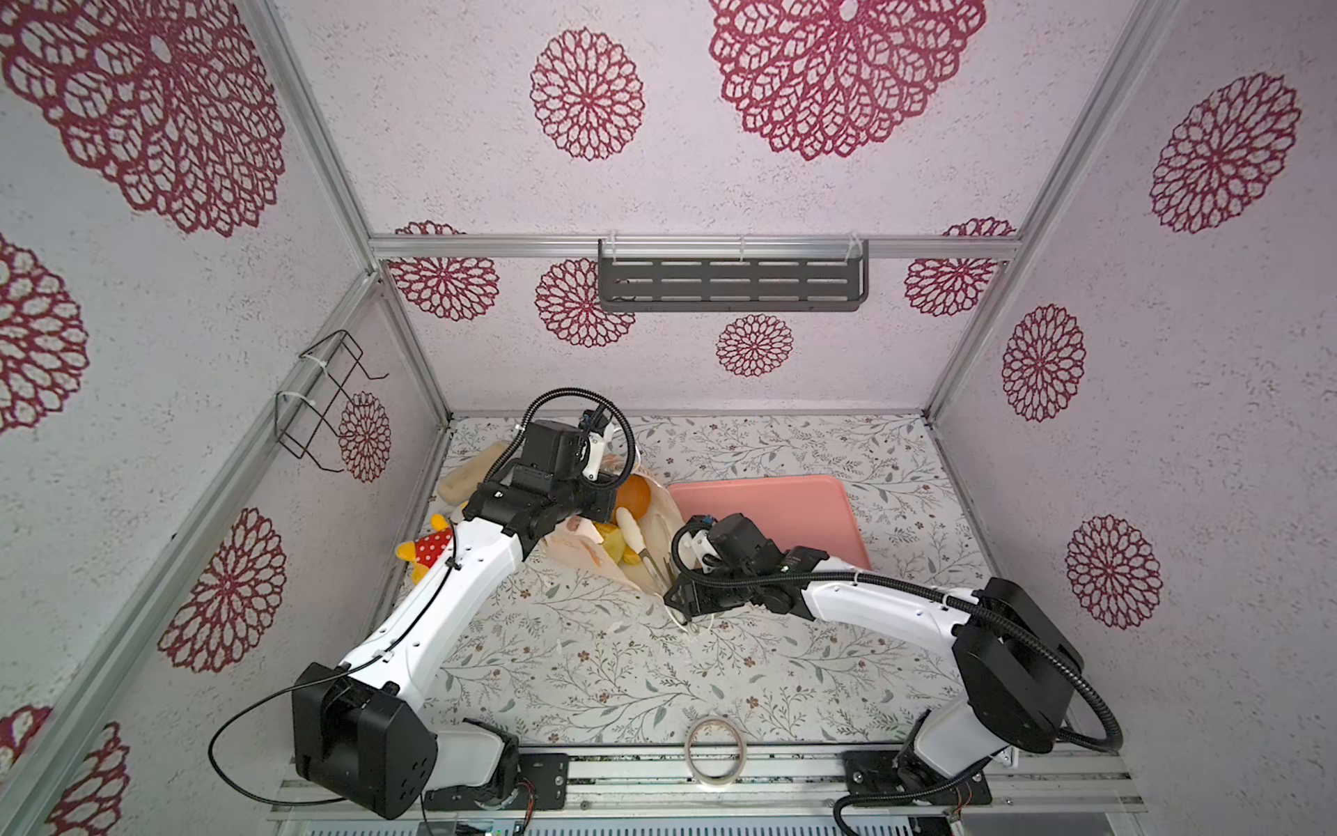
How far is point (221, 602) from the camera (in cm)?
66.0
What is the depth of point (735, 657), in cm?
87.9
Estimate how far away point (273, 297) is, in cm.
74.3
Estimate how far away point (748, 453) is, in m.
1.171
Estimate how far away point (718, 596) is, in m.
0.739
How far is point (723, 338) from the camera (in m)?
1.137
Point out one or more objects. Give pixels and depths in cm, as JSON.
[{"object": "yellow fake croissant", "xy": [611, 538], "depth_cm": 88.1}, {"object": "white paper bag", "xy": [665, 524], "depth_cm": 95.9}, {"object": "round orange fake bun", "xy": [633, 494], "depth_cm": 93.2}, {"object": "pink plastic tray", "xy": [820, 516], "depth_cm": 105.9}]
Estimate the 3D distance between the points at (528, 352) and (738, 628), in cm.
72.8
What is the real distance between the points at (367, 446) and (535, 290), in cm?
44.0
